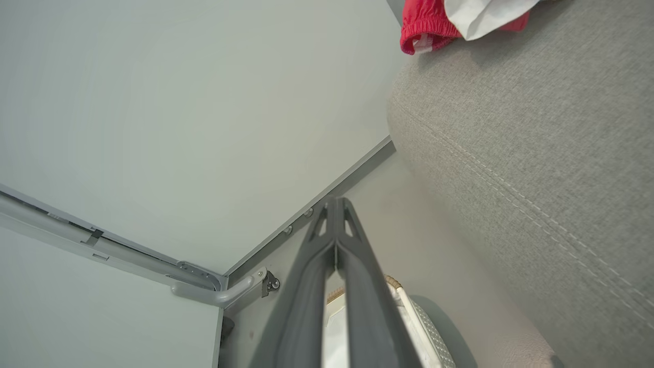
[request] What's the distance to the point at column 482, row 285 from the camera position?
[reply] 43.3 cm.
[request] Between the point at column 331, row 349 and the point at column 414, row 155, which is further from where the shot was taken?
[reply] The point at column 331, row 349.
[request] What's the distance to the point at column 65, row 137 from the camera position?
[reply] 54.7 cm.
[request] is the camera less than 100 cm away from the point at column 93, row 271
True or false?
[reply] True.
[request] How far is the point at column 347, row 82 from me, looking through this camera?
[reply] 62.1 cm.
